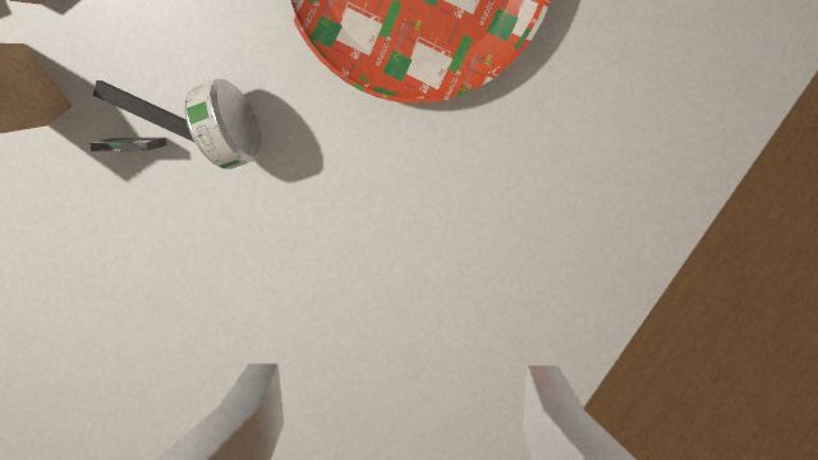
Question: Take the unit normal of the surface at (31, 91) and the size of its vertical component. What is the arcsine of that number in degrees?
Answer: 0°.

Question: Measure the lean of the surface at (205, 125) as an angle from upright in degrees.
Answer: 85°.

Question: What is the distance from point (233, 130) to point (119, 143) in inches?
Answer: 6 inches.

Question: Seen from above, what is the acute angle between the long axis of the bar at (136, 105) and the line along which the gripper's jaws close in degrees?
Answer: 25°.

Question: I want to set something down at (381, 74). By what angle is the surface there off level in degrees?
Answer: 30°.

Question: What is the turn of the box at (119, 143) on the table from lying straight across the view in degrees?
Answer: 2°.

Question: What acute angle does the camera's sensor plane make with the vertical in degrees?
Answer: 71°.

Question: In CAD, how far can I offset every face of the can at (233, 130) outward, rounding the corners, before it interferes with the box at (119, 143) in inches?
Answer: 3 inches.

